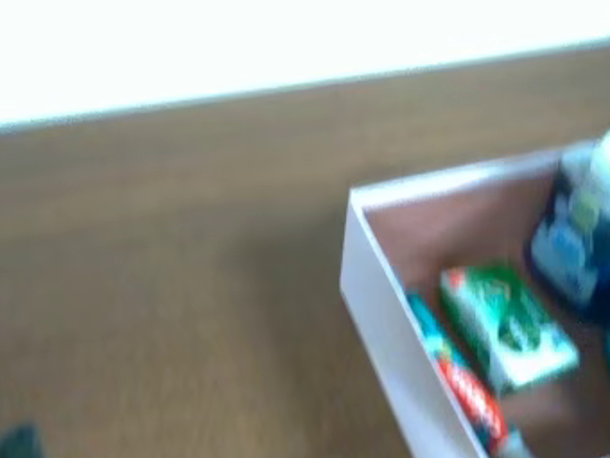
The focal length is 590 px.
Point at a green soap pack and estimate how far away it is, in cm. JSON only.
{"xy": [521, 343], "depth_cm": 36.2}
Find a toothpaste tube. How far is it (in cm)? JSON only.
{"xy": [501, 440], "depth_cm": 33.5}
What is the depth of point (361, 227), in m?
0.343
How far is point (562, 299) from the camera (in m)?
0.411
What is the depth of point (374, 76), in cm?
61.8
